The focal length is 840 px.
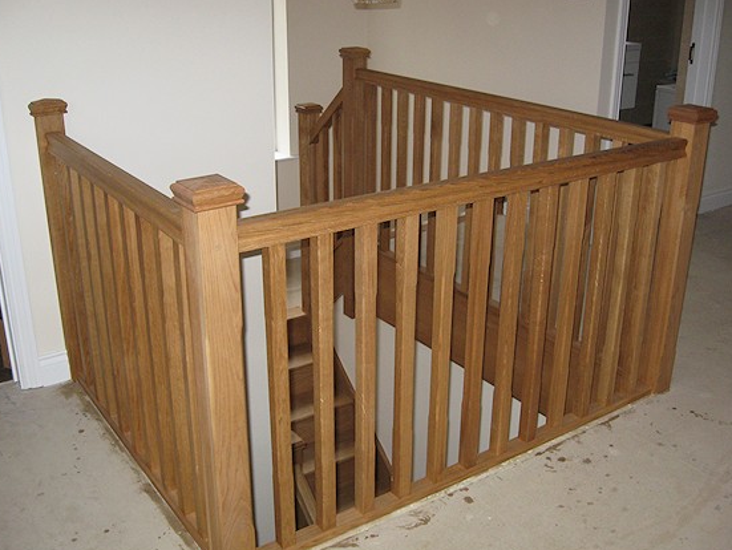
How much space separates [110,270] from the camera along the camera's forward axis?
2331 mm

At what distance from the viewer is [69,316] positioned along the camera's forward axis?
295 centimetres

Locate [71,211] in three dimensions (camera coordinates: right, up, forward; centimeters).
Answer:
(-94, 20, 265)

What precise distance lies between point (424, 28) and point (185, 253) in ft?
13.1

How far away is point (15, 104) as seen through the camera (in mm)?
2686

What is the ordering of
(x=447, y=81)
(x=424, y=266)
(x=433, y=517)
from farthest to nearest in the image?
(x=447, y=81)
(x=424, y=266)
(x=433, y=517)

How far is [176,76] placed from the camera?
2.97 metres

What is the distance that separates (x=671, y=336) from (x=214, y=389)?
5.62 feet

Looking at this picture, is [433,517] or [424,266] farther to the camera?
[424,266]

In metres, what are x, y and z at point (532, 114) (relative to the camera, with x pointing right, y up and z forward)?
(0.62, 0.60, 3.12)

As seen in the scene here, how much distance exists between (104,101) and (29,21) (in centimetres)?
34

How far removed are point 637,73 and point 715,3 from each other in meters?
2.42

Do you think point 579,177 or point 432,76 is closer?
point 579,177

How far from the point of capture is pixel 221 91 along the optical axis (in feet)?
10.1

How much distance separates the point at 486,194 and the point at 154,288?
0.86m

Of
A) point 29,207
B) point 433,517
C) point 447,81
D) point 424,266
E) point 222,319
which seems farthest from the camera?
point 447,81

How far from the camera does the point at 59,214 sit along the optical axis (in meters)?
2.77

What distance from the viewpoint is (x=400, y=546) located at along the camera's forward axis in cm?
217

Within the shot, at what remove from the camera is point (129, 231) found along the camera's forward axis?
2.08 meters

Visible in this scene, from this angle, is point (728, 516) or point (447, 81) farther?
point (447, 81)

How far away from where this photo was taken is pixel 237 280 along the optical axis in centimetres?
177

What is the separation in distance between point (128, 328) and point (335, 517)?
2.53ft

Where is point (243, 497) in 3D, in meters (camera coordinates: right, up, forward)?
(-0.29, -0.52, 1.97)
